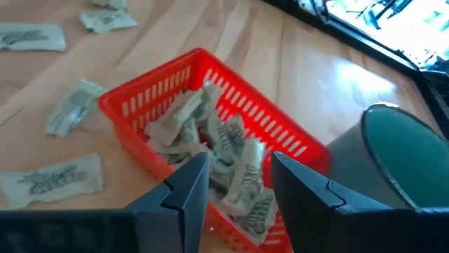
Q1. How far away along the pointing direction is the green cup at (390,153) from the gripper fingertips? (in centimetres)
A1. 9.5 cm

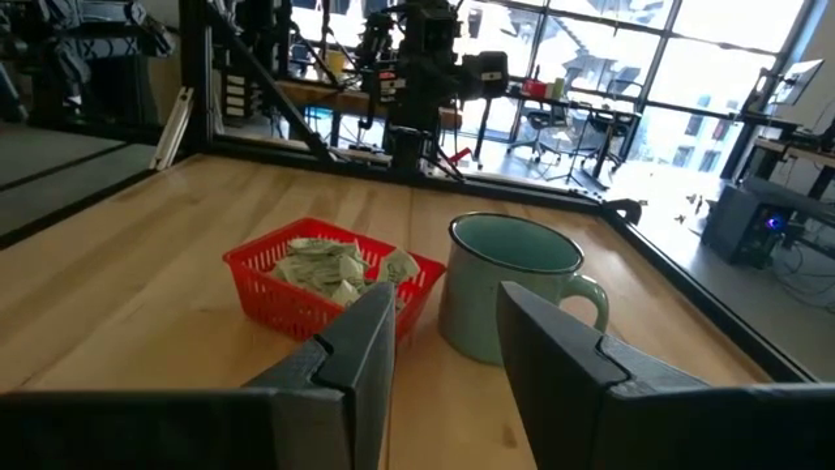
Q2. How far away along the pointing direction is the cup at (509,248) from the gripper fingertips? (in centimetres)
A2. 26.9 cm

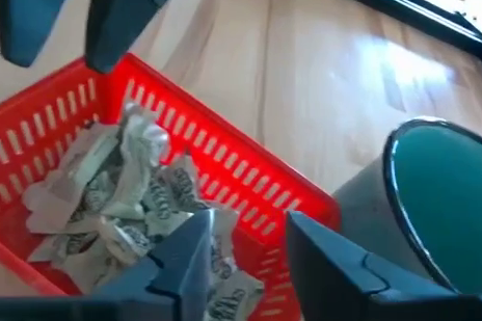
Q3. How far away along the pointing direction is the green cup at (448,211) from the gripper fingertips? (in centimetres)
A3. 8.1 cm

